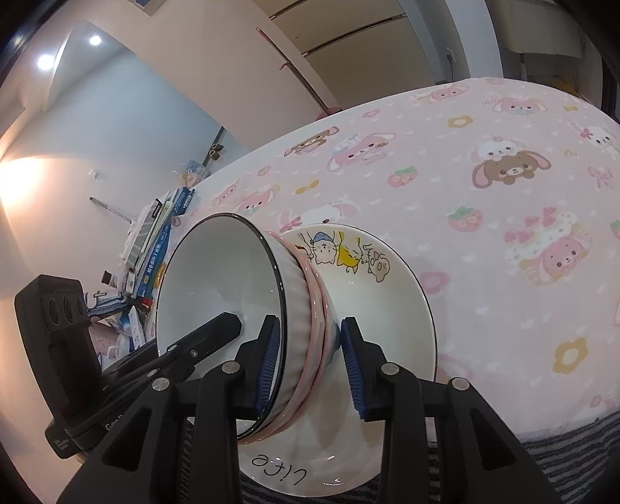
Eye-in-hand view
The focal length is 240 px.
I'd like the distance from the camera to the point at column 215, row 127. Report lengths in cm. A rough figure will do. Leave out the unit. 307
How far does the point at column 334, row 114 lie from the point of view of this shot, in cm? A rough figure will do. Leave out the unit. 34
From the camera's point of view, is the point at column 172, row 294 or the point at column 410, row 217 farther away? point at column 410, row 217
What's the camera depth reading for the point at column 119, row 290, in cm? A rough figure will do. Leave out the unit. 48
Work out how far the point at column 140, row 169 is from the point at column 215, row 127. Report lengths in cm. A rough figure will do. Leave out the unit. 156
